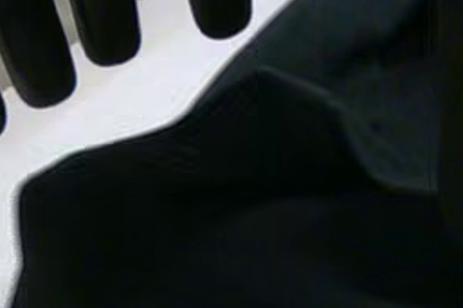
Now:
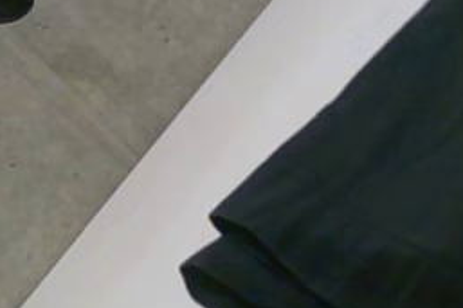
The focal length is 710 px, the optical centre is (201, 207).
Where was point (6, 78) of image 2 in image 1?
out of view
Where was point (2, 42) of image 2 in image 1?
out of view
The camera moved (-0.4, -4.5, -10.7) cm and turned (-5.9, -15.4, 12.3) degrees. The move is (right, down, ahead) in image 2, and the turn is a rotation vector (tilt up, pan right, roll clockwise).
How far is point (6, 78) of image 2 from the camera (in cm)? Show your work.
Match in image 1: out of view, so can't triangulate
Depth by eye ≈ 62.3 cm
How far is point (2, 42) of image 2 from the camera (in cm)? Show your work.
Match in image 1: out of view, so can't triangulate
Depth by eye ≈ 62.0 cm
